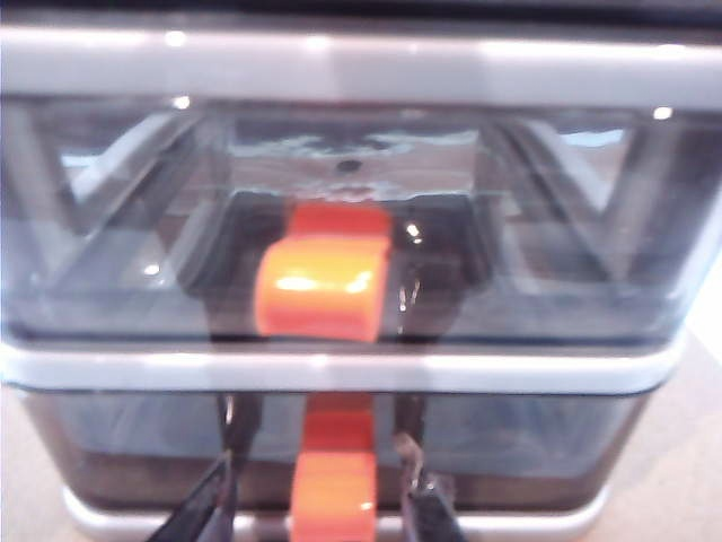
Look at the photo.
(1) How much lateral travel brings the tool tip in line with the red handle at pixel (334,498)? In mm, please.
Solution: Approximately 3 millimeters to the right.
(2) distance from camera to the red handle at pixel (334,498)? In mm, please.
Solution: 93 millimeters, roughly.
